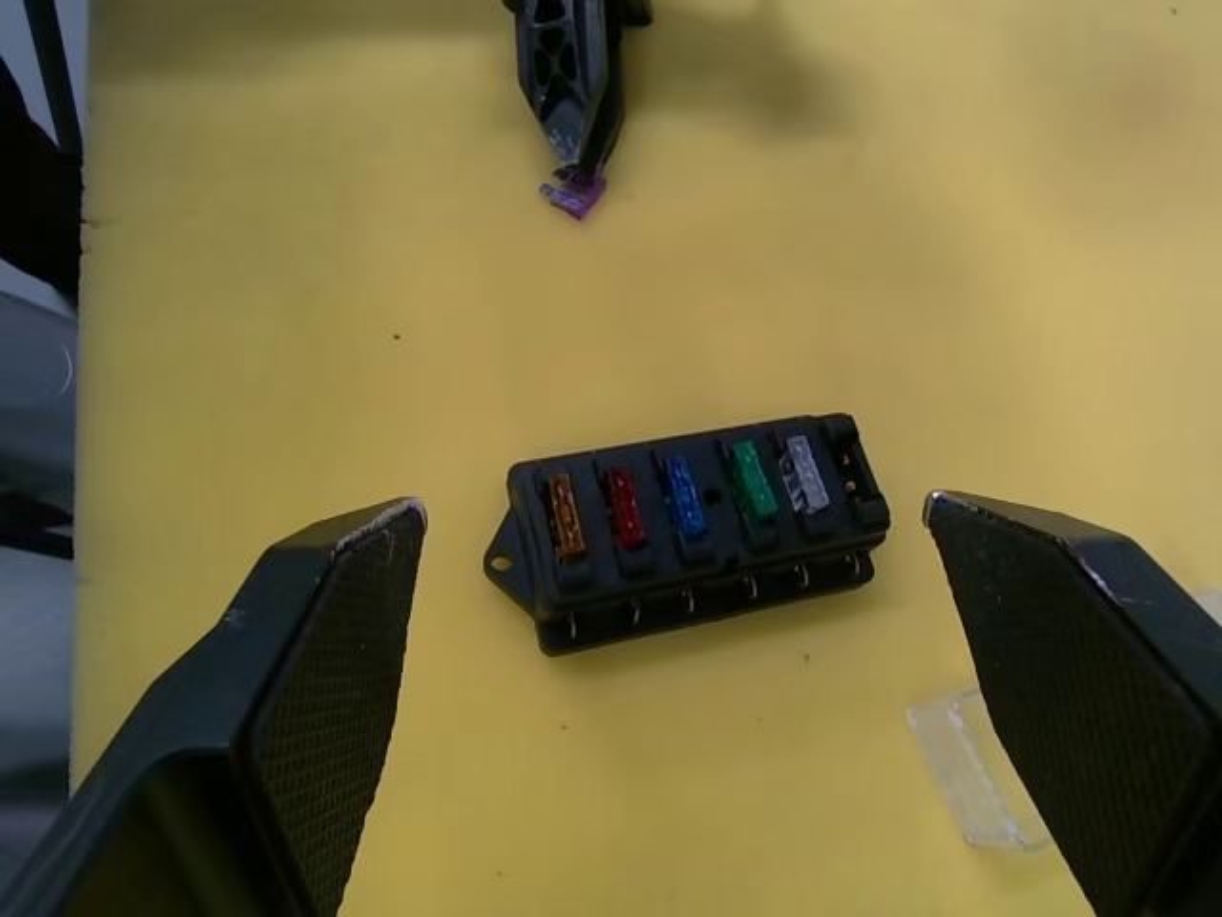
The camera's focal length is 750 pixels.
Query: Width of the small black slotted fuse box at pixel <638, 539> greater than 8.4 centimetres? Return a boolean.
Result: False
